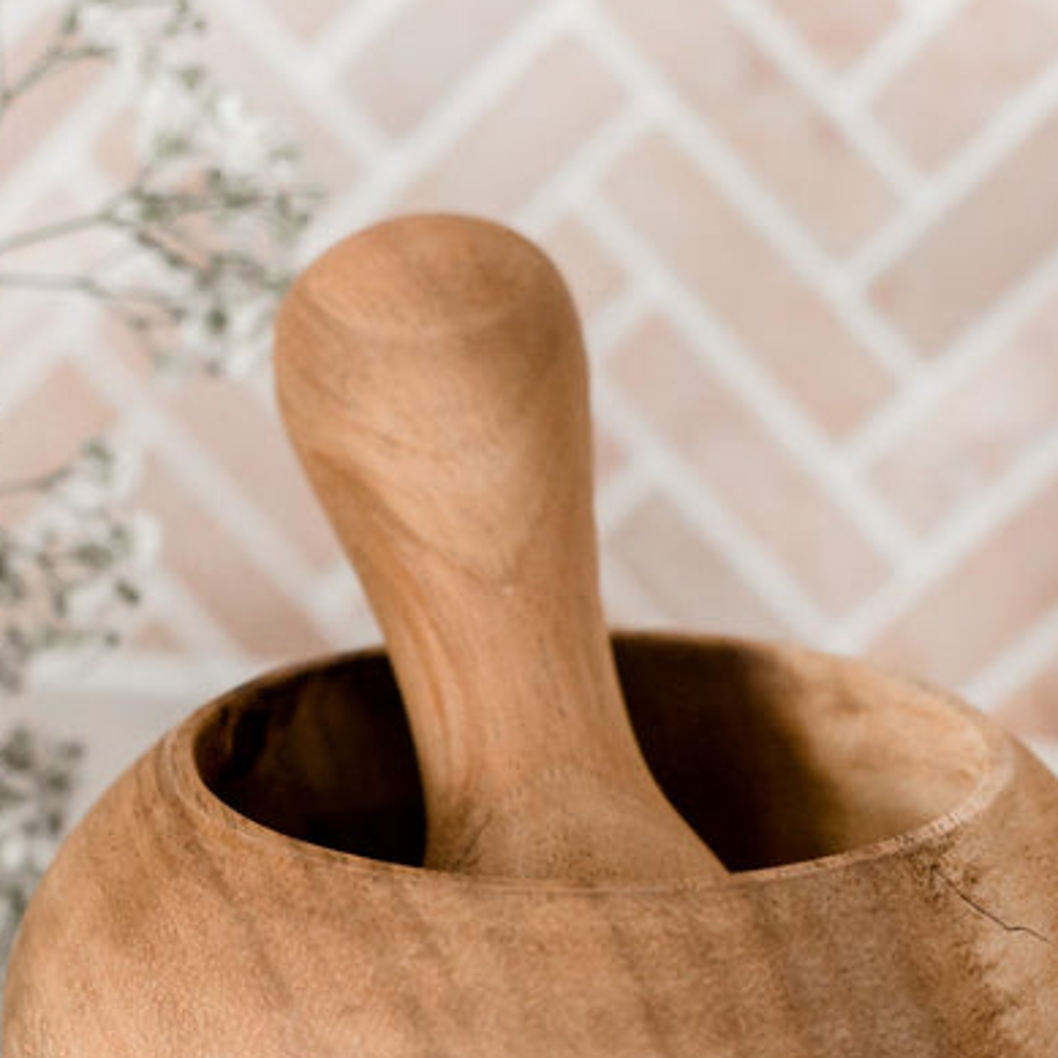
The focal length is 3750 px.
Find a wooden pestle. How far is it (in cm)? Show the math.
Position in the image: (480, 539)
Edge pixels: (382, 224), (577, 879)
Size in pixels = sqrt((577 - 382)**2 + (879 - 224)**2) = 683 px
Actual size ~ 7.2 cm
Distance = focal length * actual size / size in pixels = 3750 * 7.2 / 683 = 39.5 cm
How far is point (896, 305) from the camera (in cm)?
54.4
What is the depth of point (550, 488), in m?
0.399
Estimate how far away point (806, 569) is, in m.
0.563
